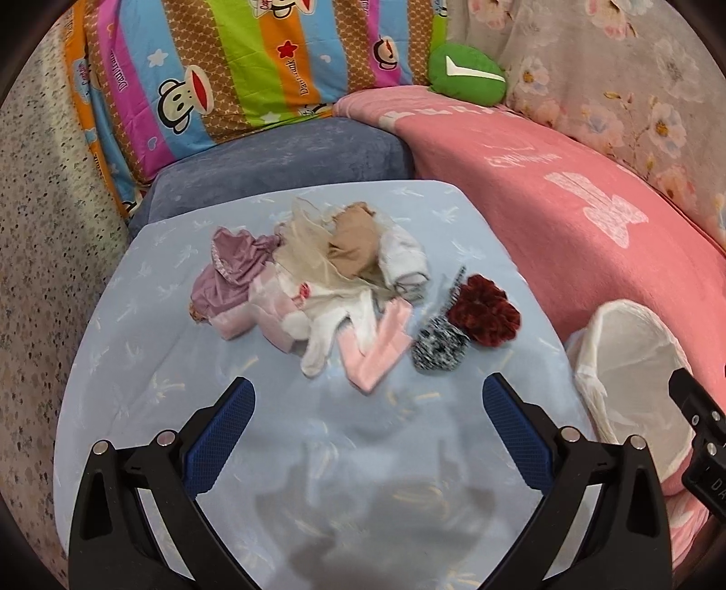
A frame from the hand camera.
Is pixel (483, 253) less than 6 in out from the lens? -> no
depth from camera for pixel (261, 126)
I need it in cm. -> The depth is 77.7 cm.
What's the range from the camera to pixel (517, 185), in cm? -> Somewhere near 42.4 cm.
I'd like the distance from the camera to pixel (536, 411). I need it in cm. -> About 7.8 cm from the camera.
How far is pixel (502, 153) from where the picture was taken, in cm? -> Maybe 48.9 cm.
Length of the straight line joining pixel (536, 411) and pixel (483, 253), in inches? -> approx 11.9 in
